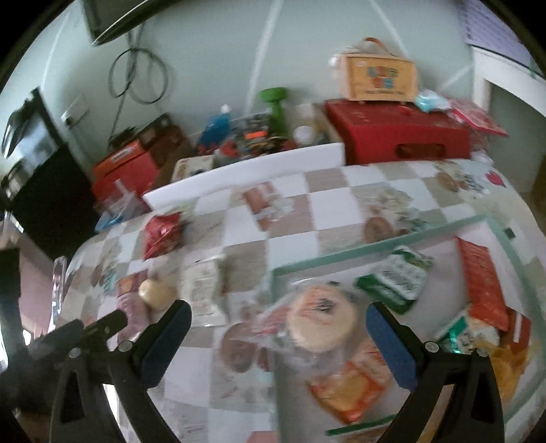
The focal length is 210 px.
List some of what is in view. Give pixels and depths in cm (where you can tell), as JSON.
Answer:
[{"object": "long red packet", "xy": [481, 279]}, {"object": "yellow crinkled bag", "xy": [508, 365]}, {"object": "orange packet", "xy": [348, 388], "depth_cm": 11.4}]

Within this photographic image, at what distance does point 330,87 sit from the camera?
46.9 cm

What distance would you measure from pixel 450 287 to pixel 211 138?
60.9 cm

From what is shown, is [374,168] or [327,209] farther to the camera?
[374,168]

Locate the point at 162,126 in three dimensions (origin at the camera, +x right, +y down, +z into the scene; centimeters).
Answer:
(-33.9, -33.9, 49.2)

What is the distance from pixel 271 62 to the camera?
41.9 centimetres

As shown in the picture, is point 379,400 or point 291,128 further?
point 291,128

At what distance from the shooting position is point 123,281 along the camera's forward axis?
23.4cm

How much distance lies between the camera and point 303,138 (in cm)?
37.9

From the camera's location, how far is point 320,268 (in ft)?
0.681

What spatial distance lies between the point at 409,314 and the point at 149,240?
32.0cm

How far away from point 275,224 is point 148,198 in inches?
11.75

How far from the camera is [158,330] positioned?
7.4cm

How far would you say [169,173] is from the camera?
47.9 cm

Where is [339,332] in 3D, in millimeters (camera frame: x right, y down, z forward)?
(45, 66, 136)

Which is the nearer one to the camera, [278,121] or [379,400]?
[379,400]

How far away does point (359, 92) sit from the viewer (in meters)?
0.397

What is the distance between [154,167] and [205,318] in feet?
1.408
